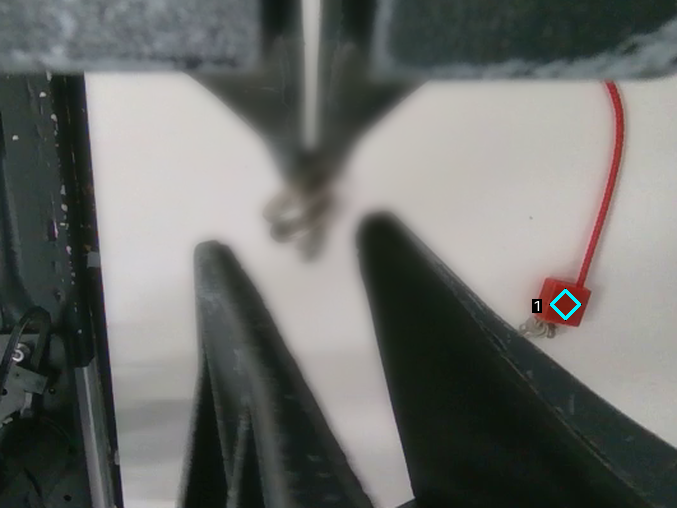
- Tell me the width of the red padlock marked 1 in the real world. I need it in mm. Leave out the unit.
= 36
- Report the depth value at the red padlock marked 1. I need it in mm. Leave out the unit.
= 423
